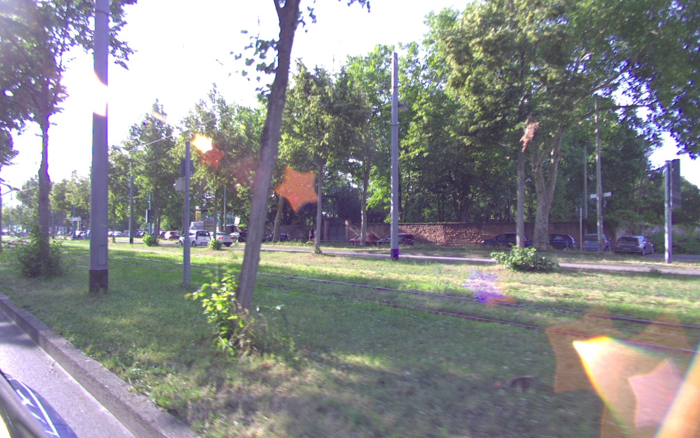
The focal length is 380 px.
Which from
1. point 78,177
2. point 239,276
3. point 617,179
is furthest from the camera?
point 617,179

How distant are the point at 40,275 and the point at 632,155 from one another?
63.8 meters

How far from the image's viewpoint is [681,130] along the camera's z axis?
824 inches

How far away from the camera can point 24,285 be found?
9.01 m

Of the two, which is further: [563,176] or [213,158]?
[563,176]

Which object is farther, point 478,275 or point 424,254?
point 424,254

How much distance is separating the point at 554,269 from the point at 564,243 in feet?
51.9

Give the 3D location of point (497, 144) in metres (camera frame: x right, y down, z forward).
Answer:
(5.07, -2.49, 13.16)

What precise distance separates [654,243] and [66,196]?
66824mm

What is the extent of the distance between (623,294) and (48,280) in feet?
46.1

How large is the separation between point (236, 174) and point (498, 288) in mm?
18879

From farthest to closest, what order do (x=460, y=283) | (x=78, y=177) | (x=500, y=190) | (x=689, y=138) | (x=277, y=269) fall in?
(x=78, y=177) → (x=500, y=190) → (x=689, y=138) → (x=277, y=269) → (x=460, y=283)

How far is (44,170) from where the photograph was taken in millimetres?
10534

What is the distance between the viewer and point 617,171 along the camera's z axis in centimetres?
5023

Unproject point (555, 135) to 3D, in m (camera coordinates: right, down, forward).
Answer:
(7.85, -3.10, 14.64)

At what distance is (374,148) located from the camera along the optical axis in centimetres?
2058

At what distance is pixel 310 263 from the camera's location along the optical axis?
17.1m

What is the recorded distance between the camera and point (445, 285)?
8994 millimetres

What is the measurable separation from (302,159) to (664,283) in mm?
15512

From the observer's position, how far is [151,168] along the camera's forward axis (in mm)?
30147

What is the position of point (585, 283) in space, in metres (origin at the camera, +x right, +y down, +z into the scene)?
(6.01, 1.59, 9.81)

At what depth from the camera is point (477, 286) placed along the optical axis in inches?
365

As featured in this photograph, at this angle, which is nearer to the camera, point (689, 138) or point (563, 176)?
point (689, 138)
